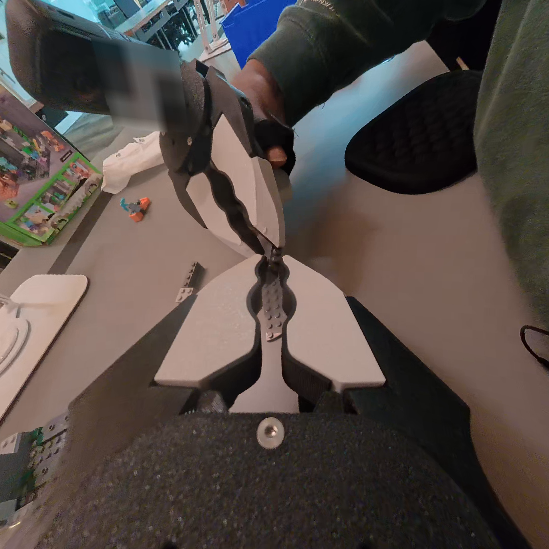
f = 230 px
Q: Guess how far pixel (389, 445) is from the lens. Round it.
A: Depth: 0.05 metres.
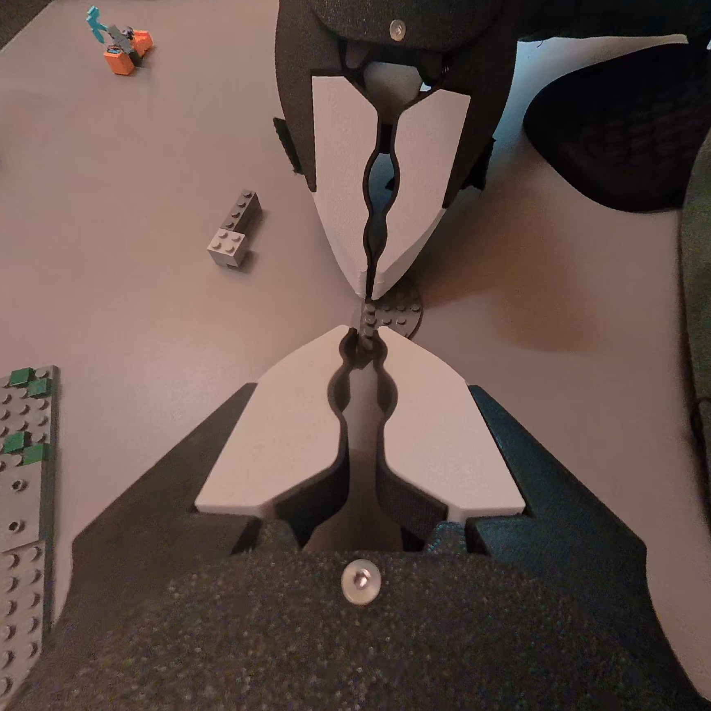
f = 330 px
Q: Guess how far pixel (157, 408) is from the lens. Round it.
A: Depth: 0.17 metres.
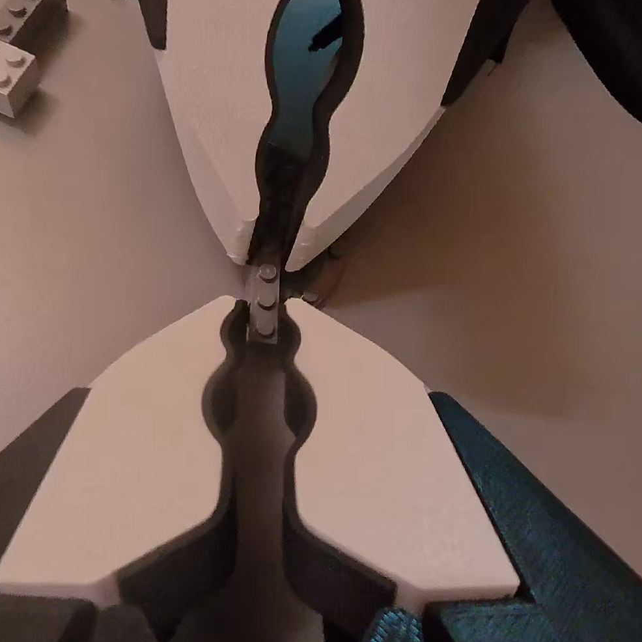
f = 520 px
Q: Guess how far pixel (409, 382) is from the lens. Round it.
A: Depth: 0.10 metres.
